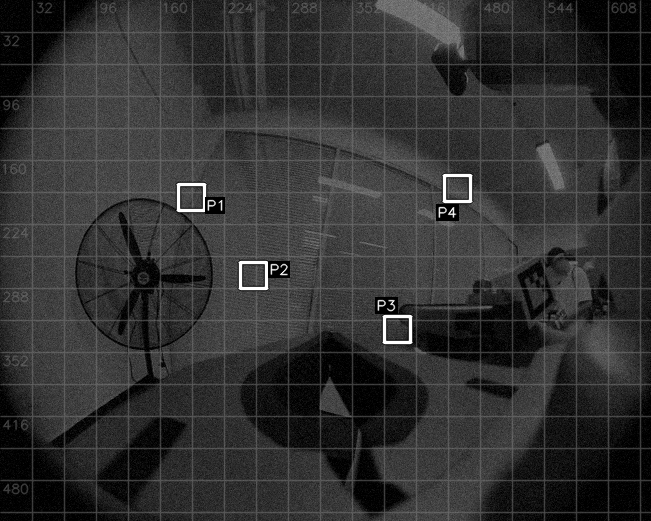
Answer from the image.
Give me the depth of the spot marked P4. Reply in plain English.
60.0 in, roughly.
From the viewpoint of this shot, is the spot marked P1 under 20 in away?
No.
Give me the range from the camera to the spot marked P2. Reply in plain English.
The spot marked P2 sits about 39.0 in away.
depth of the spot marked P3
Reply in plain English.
44.9 in.
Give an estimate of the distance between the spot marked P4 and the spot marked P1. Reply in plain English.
It comes to 111.1 in.
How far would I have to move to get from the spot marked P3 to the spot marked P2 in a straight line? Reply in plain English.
Best guess: 46.7 in.
